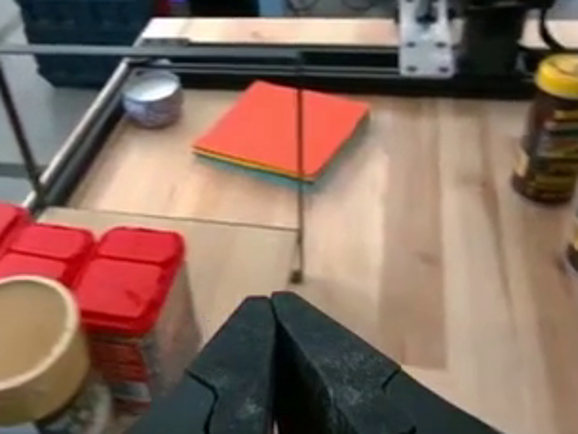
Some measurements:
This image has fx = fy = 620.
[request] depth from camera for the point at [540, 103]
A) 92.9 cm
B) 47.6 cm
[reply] B
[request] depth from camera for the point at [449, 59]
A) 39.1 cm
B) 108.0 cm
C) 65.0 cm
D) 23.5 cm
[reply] C
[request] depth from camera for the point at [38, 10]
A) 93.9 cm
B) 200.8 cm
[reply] B
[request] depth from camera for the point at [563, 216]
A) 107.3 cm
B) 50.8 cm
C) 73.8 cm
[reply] B
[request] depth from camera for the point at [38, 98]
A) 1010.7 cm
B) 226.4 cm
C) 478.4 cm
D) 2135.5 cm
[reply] B
